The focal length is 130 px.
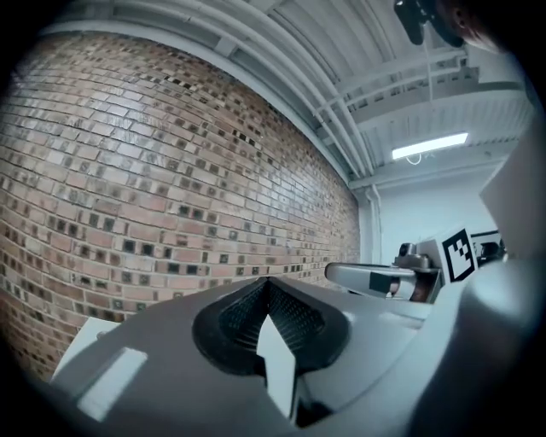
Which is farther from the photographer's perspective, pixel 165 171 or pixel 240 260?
pixel 240 260

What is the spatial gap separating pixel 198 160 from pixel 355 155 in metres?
2.06

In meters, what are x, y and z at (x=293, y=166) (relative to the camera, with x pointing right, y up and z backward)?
(0.217, 0.425, -1.056)

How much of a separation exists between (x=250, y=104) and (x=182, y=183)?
83.5 centimetres

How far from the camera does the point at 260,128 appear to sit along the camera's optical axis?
2.809 ft

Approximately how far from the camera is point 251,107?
82.0 centimetres

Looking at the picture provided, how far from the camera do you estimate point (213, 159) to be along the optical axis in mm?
605

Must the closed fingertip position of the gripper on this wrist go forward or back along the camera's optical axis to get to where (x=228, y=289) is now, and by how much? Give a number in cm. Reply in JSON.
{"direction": "back", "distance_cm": 2.1}

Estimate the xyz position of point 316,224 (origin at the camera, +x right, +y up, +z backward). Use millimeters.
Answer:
(479, -75, -1210)

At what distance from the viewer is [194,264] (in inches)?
19.52

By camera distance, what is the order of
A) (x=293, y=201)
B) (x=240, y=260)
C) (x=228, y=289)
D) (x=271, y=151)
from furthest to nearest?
(x=293, y=201) > (x=271, y=151) > (x=240, y=260) > (x=228, y=289)

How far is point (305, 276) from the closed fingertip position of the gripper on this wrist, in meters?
1.05

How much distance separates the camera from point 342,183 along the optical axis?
201.2 centimetres

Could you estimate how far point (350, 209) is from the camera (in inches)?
84.39

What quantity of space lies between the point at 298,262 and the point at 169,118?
1221mm

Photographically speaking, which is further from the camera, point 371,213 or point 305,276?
point 371,213

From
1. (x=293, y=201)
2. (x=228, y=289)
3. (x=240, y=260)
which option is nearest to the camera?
(x=228, y=289)

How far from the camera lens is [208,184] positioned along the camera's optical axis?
0.58 meters

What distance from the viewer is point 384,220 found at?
2.18 meters

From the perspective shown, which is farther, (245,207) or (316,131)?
(316,131)

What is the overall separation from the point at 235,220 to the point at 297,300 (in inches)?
24.13

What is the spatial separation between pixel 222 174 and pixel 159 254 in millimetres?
468

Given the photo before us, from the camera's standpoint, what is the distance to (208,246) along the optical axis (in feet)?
1.80

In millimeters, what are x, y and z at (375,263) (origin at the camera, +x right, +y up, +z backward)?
(2098, -914, -1998)

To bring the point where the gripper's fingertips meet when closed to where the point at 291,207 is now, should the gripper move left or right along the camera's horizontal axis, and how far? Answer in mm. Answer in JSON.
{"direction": "right", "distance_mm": 171}

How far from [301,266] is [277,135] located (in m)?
1.10

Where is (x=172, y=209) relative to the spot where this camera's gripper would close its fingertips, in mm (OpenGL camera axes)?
(-400, 82, -355)
